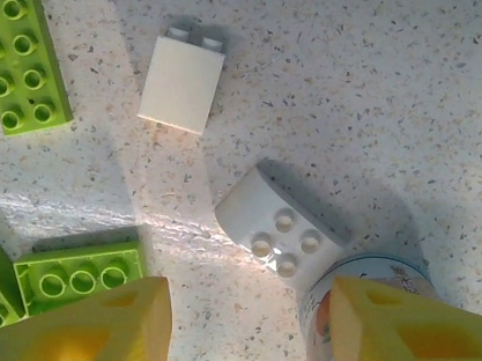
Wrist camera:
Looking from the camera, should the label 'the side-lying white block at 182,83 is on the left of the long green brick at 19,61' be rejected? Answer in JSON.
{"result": "yes"}
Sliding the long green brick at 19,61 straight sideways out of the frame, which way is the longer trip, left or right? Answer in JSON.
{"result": "right"}
